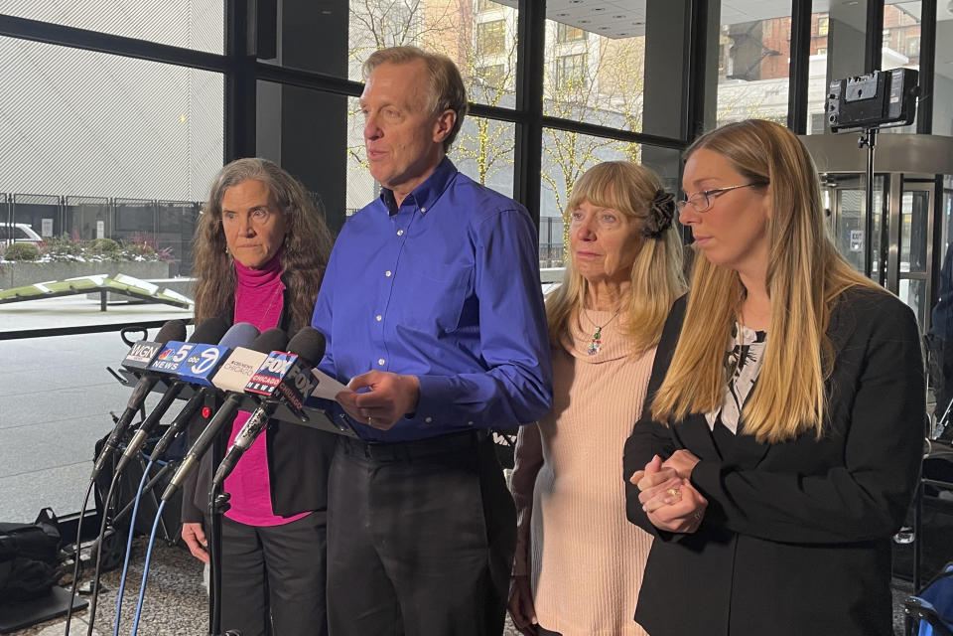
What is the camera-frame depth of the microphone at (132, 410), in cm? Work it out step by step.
Edge pixels: (169, 320), (119, 474)
Physical size across the line of sight ≈ 25.3 cm
Apparent size = sqrt((169 - 119)^2 + (474 - 320)^2) = 162 px
Focal length ≈ 850 px
Distance from the camera = focal length * physical size / apparent size = 850 * 25.3 / 162 = 132.7 cm
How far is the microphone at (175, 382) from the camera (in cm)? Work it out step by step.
Edge pixels: (171, 320), (172, 474)
Physical size across the line of sight ≈ 23.3 cm
Apparent size = sqrt((172 - 171)^2 + (474 - 320)^2) = 154 px
Distance from the camera = focal length * physical size / apparent size = 850 * 23.3 / 154 = 128.6 cm
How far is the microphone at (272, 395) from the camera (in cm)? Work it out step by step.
Edge pixels: (322, 354), (213, 477)
Physical size across the line of sight ≈ 22.0 cm
Apparent size = sqrt((322 - 213)^2 + (477 - 354)^2) = 164 px
Distance from the camera = focal length * physical size / apparent size = 850 * 22.0 / 164 = 114.0 cm
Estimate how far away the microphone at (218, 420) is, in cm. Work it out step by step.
Edge pixels: (279, 330), (165, 501)
Physical size across the line of sight ≈ 28.1 cm
Apparent size = sqrt((279 - 165)^2 + (501 - 330)^2) = 206 px
Distance from the camera = focal length * physical size / apparent size = 850 * 28.1 / 206 = 115.9 cm
